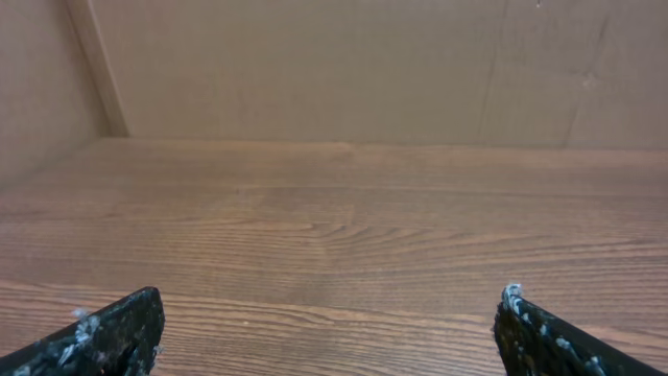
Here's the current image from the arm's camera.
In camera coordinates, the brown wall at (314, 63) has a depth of 565 millimetres.
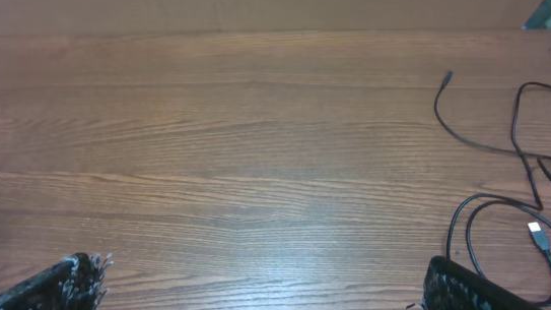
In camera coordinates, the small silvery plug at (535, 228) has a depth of 496 millimetres.
